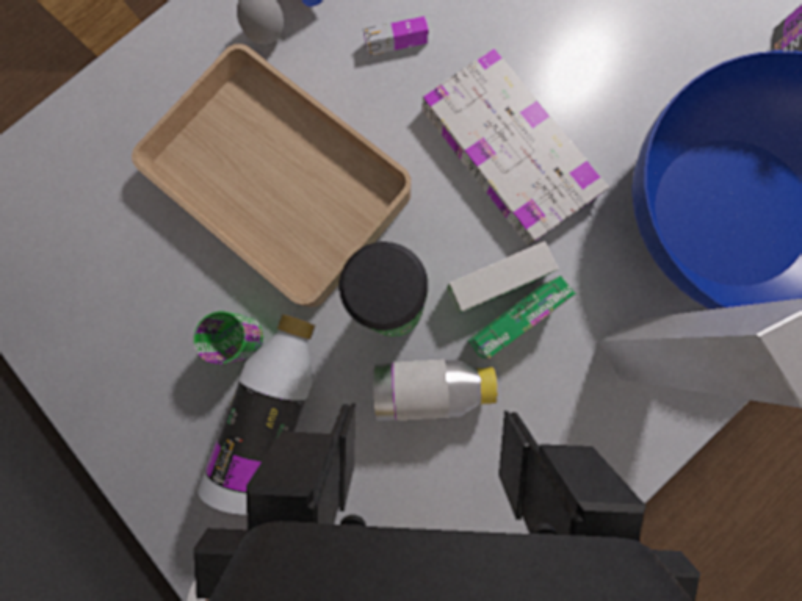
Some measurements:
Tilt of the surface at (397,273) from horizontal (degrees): 0
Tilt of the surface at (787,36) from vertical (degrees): 0
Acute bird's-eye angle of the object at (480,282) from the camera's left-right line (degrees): 23
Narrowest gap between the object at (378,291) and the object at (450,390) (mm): 22
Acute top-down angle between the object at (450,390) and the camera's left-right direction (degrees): 3
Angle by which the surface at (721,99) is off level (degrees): 47
